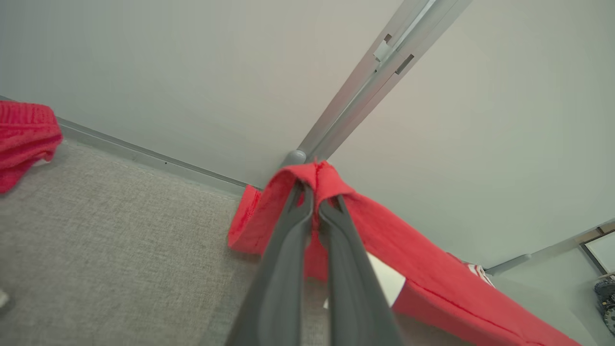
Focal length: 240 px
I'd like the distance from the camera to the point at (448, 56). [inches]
14.1 in
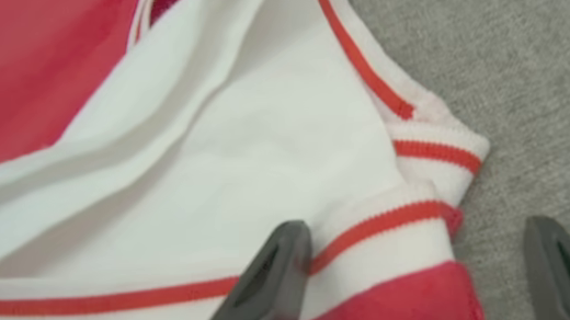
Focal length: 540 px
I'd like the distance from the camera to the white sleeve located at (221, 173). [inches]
5.0 in
